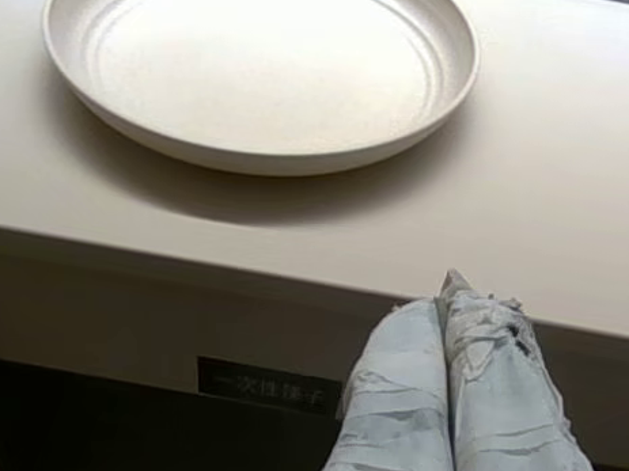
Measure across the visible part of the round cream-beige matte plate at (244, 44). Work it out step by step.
Real size ~ 19.2 cm
Edges: (44, 16), (473, 77)
Size in the image = sqrt((473 - 44)**2 + (77 - 16)**2) = 433 px
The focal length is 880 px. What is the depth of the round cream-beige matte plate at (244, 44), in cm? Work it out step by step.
Depth = focal length * real size / size in the image = 880 * 19.2 / 433 = 39.0 cm
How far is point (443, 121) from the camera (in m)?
0.372
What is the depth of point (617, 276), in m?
0.359
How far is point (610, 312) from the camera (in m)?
0.347
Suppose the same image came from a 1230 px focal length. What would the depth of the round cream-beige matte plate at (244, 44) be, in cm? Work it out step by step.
Depth = focal length * real size / size in the image = 1230 * 19.2 / 433 = 54.5 cm
